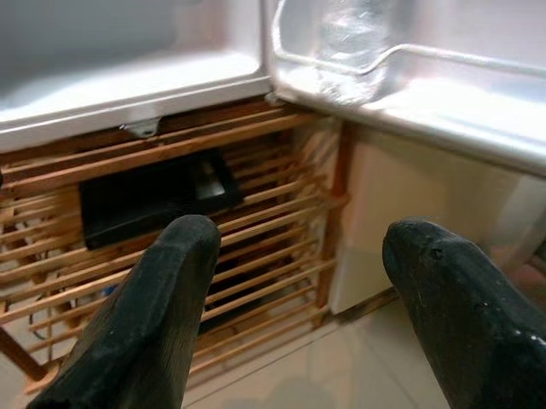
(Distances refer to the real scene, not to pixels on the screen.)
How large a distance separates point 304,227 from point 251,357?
42.5 cm

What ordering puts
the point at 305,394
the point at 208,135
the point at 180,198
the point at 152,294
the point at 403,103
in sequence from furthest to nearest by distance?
the point at 305,394 → the point at 180,198 → the point at 208,135 → the point at 403,103 → the point at 152,294

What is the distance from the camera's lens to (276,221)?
614 mm

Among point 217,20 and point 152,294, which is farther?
point 217,20

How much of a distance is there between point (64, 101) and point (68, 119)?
0.140 ft

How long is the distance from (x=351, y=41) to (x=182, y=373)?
30.7 centimetres

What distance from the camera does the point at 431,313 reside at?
0.079 metres

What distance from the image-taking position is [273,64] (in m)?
0.454

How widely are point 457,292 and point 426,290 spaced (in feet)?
0.041

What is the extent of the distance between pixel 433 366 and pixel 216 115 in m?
0.429

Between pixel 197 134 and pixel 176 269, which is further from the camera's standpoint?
pixel 197 134

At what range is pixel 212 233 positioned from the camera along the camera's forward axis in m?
0.095

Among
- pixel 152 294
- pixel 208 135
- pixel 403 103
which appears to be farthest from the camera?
pixel 208 135

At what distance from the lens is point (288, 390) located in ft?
2.709

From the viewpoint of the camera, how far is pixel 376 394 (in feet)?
2.631

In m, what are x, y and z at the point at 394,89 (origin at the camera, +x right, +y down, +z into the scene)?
(0.107, -0.100, 0.298)

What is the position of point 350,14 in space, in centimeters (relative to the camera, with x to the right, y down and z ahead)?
(6.7, -16.6, 29.4)

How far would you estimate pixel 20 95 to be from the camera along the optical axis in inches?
16.97

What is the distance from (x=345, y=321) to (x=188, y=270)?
0.930 m

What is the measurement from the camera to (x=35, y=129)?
0.389 metres

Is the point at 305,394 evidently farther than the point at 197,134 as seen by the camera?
Yes

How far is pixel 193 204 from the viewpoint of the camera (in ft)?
1.713

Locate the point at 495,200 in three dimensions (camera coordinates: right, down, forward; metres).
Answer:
(0.530, -0.007, 0.808)
